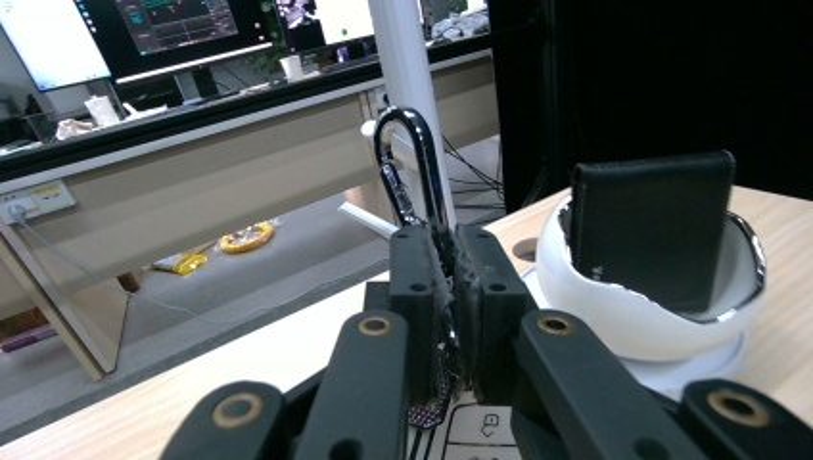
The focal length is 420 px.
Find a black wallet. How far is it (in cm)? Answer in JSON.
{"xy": [650, 204], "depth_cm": 26.2}
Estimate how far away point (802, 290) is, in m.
0.330
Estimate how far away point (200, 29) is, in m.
1.645
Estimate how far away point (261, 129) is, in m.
1.436
